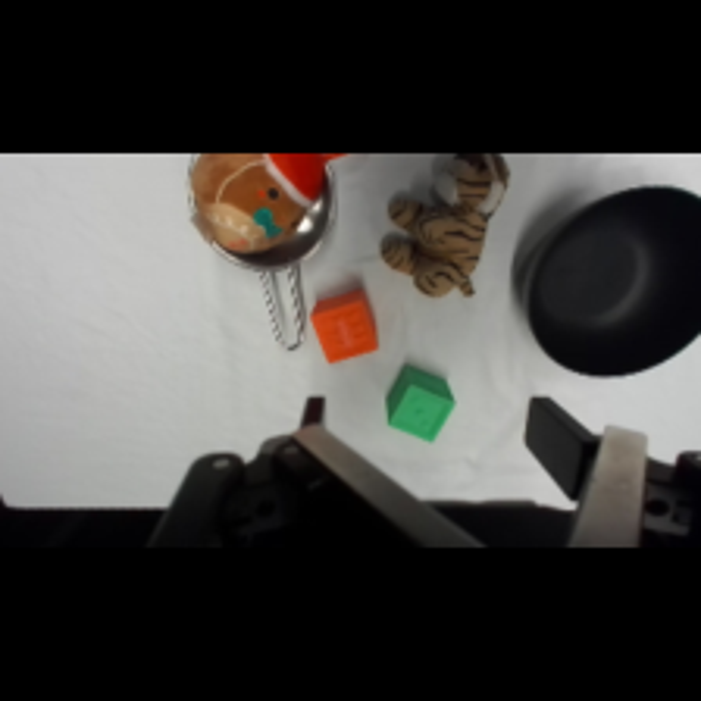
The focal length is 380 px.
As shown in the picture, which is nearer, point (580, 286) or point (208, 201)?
point (208, 201)

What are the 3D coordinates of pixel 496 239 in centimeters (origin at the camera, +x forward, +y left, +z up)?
(39.0, -14.9, 12.0)

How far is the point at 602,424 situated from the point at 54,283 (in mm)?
664

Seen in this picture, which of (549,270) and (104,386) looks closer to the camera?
(549,270)

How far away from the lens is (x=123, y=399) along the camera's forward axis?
0.479 m

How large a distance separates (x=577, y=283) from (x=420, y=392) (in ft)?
0.660

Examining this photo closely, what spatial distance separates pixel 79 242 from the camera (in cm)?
40.9

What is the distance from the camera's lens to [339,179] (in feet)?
1.233

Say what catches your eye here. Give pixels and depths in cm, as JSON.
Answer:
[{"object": "small metal strainer bowl", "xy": [308, 236], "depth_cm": 36.2}, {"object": "potato", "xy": [239, 220], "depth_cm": 31.7}, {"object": "striped toy tiger", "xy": [442, 236], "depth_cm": 32.7}, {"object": "black bowl", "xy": [614, 283], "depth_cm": 39.7}, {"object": "orange cube", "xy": [345, 330], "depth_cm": 38.1}, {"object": "green cube", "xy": [420, 402], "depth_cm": 40.7}]

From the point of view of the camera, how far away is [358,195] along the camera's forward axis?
1.248 feet

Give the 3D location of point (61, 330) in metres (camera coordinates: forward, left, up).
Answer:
(0.447, 0.344, 0.030)

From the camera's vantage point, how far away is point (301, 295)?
0.415 metres

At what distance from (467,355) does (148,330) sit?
373 mm

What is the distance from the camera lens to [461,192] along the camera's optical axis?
1.080 ft

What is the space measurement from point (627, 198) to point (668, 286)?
0.112m

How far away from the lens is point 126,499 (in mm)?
540

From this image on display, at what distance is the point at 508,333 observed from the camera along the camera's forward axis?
42.6 cm

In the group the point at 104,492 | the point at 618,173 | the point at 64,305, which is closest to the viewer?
the point at 618,173
